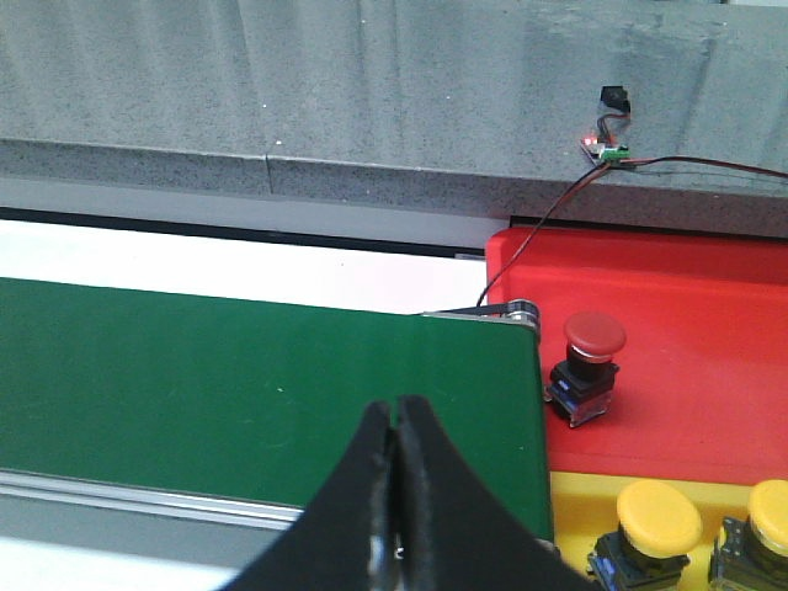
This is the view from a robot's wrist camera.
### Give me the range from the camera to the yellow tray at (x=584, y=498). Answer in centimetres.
34.9 cm

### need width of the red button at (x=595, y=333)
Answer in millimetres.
36 mm

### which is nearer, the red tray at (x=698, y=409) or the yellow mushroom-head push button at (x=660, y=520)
the yellow mushroom-head push button

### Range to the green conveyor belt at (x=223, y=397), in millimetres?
352 mm

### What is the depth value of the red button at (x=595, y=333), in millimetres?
384 mm

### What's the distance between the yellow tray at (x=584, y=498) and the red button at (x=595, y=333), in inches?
3.9 in

